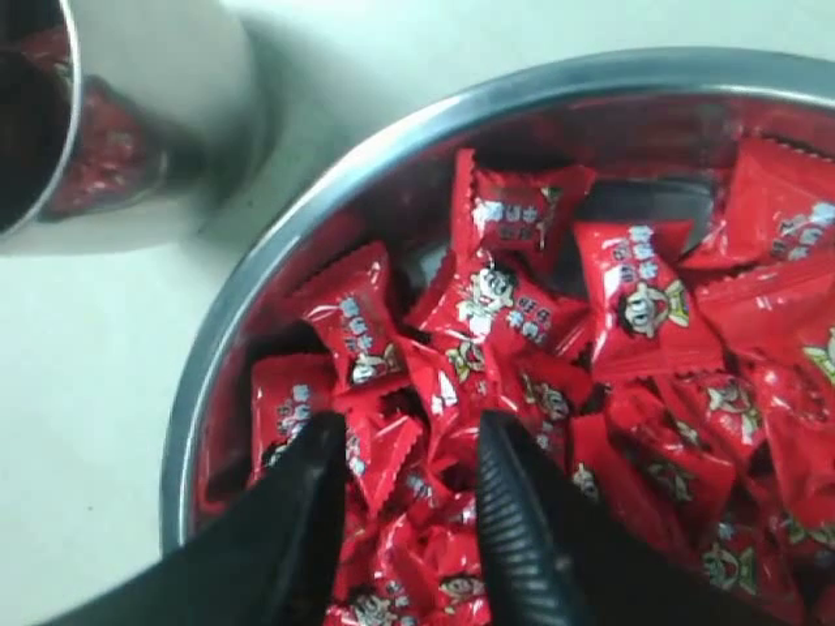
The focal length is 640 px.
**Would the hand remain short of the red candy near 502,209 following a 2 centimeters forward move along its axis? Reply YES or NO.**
YES

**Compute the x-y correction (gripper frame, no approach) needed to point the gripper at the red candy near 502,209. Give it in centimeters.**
2 centimeters right; 4 centimeters up

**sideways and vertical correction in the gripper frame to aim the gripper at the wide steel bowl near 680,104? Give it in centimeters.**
5 centimeters right; 6 centimeters up

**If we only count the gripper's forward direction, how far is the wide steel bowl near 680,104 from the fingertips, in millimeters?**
26 millimeters

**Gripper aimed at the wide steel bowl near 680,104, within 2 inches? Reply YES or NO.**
NO

